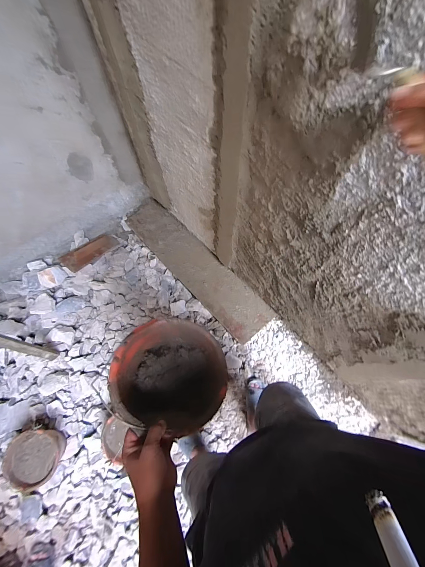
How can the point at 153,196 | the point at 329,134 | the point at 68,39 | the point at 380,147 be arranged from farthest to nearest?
the point at 153,196
the point at 68,39
the point at 329,134
the point at 380,147

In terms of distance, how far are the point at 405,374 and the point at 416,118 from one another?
0.856m

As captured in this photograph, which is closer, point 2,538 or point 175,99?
point 175,99

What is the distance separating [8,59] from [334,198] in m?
1.423

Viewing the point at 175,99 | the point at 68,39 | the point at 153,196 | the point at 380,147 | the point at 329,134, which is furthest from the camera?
the point at 153,196

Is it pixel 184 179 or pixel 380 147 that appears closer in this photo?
pixel 380 147

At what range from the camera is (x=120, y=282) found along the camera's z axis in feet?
5.799

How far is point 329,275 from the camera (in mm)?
858

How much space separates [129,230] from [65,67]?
3.497 ft

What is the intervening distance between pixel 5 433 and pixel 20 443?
0.324m

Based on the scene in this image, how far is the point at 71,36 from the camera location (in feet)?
3.396

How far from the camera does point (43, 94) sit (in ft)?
3.764

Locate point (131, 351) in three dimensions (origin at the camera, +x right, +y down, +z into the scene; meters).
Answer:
(-0.184, 0.155, 0.550)

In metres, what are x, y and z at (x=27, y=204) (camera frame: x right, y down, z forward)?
(-1.168, -0.502, 1.532)

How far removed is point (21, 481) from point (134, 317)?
948mm

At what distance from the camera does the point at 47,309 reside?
1613 mm

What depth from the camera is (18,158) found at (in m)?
1.321

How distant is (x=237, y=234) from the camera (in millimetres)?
1172

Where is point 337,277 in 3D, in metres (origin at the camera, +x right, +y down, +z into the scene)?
(0.429, -0.022, 0.832)

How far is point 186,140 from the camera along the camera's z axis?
1033mm

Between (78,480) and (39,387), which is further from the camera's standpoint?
(39,387)

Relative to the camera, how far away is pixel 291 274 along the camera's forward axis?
1.046m

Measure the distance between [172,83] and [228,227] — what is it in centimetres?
58.0
